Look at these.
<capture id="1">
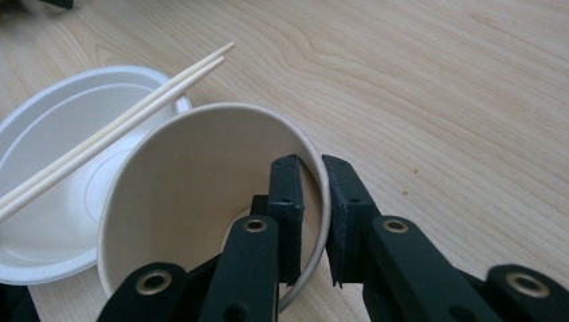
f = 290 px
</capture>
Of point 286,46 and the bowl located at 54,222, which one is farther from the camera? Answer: point 286,46
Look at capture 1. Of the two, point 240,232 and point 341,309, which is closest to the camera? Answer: point 240,232
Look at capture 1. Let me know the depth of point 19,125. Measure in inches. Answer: ~7.0 in
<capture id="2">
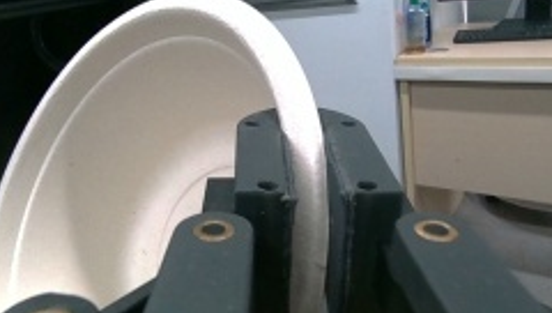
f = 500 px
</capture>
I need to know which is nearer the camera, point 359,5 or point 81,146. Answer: point 81,146
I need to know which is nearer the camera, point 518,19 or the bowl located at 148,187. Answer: the bowl located at 148,187
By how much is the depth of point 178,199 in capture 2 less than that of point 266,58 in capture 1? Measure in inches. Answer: 1.8 in
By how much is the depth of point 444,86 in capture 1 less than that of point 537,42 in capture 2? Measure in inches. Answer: 48.4 in
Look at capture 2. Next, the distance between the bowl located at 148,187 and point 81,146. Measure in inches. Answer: ~1.2 in
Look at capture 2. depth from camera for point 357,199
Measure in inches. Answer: ~3.0 in
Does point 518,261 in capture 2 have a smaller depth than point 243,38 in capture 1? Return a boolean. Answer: false
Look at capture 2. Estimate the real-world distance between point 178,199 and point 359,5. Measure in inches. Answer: ~54.4 in
